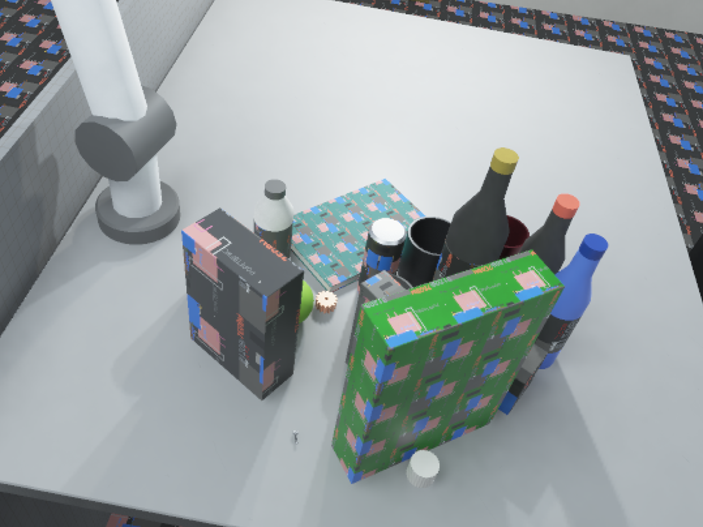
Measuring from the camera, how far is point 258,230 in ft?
3.163

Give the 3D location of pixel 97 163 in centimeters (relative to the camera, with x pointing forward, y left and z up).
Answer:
(93.1, 35.6, 14.0)

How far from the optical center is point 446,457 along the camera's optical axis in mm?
845

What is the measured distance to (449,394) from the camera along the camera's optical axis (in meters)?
0.746

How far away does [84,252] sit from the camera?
1002mm

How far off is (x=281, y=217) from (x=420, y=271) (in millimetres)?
224

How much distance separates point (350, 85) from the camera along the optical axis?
1404 millimetres

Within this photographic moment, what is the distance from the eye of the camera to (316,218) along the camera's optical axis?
1.091m

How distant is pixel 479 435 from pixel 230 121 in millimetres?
747

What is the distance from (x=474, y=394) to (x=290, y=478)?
0.795ft

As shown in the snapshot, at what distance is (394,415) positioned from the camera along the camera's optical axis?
2.346 feet

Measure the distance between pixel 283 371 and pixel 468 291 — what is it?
0.311m

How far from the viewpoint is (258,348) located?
0.791 m

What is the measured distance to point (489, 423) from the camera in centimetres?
88.5

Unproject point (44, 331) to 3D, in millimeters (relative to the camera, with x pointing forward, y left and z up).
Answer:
(898, 414, -93)

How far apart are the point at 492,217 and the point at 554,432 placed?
1.000 feet

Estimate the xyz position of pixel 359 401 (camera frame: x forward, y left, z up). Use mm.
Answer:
(705, -8, -146)
